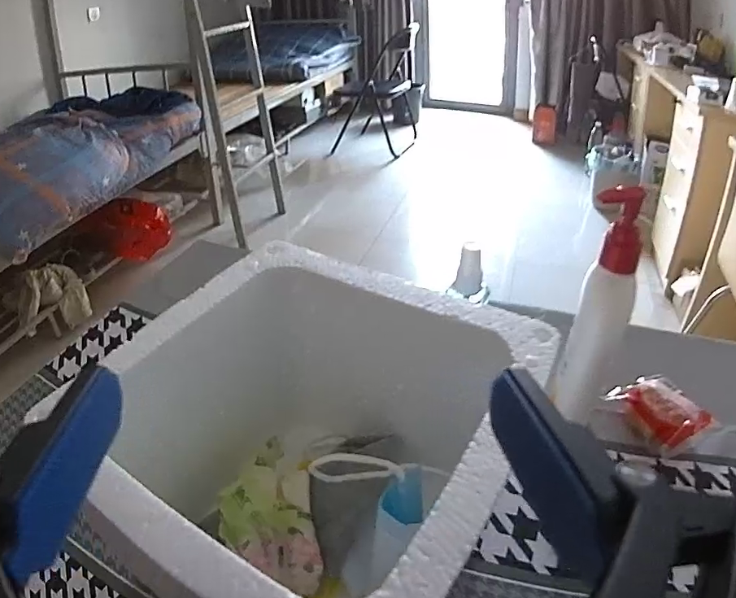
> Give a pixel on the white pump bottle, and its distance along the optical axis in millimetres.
(601, 323), 293 millimetres
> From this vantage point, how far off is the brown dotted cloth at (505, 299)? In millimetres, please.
not in the image
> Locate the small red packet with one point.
(658, 412)
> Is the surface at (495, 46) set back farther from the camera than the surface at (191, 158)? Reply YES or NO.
YES
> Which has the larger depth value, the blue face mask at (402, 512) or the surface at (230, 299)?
the surface at (230, 299)
